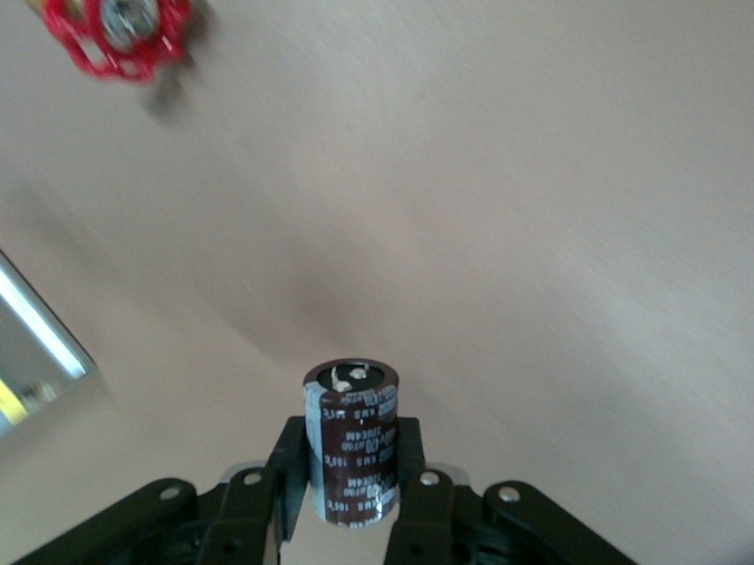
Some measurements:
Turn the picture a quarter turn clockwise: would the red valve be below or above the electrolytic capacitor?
Above

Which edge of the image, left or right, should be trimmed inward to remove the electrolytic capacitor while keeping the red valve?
Right

